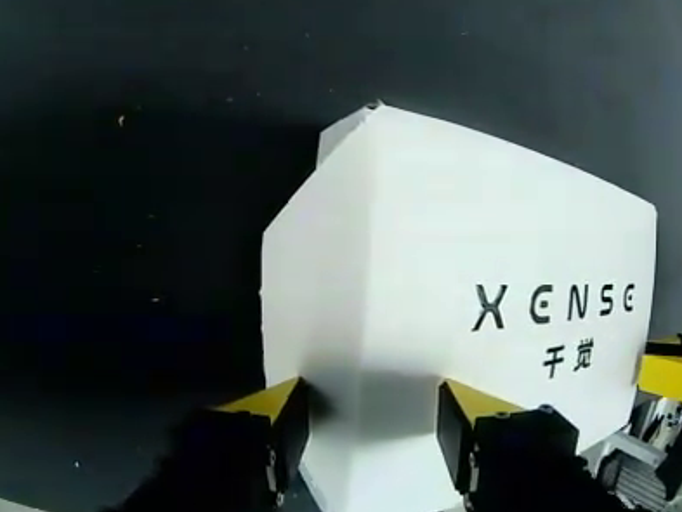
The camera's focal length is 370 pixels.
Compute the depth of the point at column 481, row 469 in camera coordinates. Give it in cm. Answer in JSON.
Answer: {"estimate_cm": 6.8}
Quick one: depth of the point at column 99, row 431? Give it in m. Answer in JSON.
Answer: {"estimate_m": 0.115}
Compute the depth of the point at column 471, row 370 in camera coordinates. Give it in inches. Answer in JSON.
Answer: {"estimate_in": 4.3}
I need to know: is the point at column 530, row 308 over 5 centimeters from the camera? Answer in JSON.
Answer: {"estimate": true}
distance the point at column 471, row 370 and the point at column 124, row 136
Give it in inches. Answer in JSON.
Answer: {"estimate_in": 5.6}
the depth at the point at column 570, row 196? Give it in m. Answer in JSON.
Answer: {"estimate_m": 0.121}
